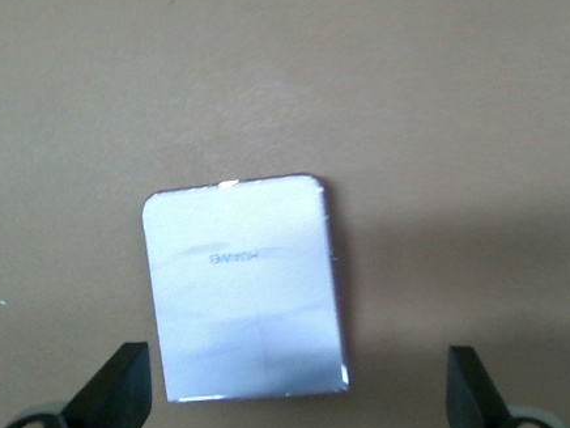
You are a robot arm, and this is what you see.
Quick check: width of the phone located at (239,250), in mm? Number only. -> 73
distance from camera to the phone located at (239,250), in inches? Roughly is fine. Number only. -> 8
